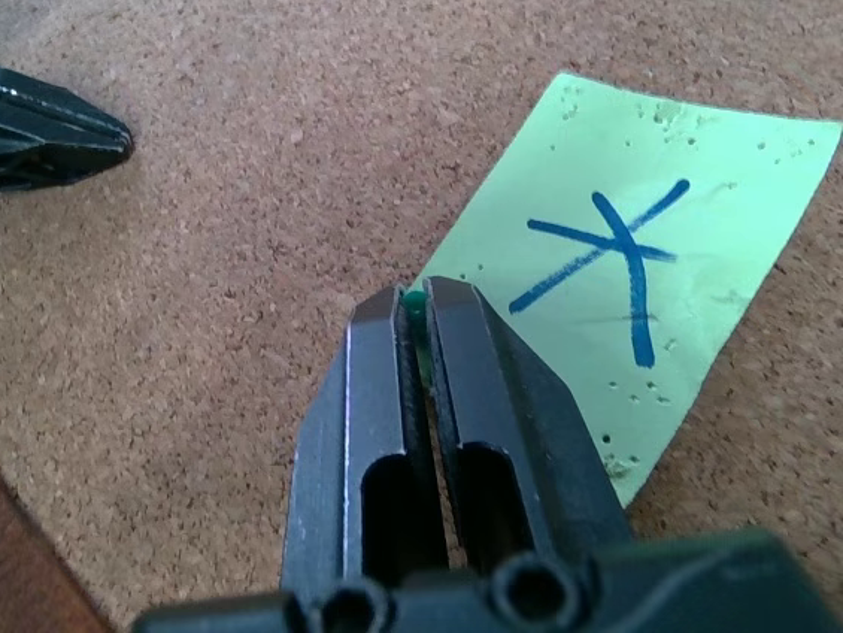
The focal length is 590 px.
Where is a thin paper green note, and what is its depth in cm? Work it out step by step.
Location: (625, 229)
Edges: (492, 171), (738, 318)
Size in the image = √((738 - 492)² + (318 - 171)²) = 287 px
Real size ≈ 5.6 cm
Depth = focal length · real size / size in the image = 590 · 5.6 / 287 = 11.5 cm
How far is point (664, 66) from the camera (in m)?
0.138
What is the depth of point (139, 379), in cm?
12.6
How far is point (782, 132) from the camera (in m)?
0.120
